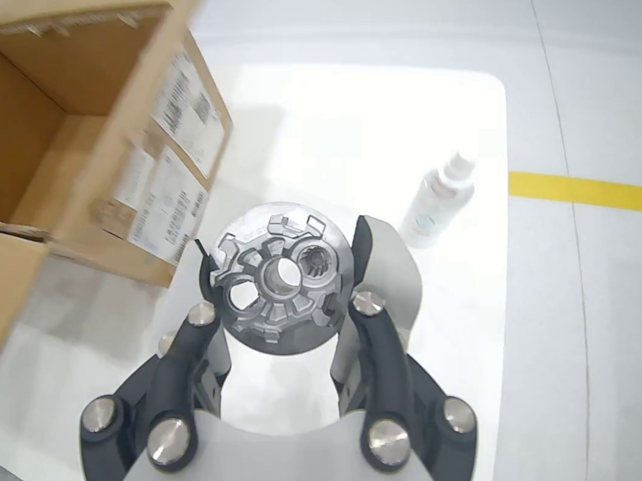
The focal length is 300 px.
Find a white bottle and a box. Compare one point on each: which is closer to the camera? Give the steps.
White bottle: pixel (444, 192), depth ≈ 21.6 cm
Box: pixel (74, 126), depth ≈ 45.2 cm
Compare the depths: 21.6 < 45.2
Closer to the camera: white bottle
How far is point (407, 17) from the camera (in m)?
1.36
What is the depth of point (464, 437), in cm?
6.6
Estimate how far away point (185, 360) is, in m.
0.08
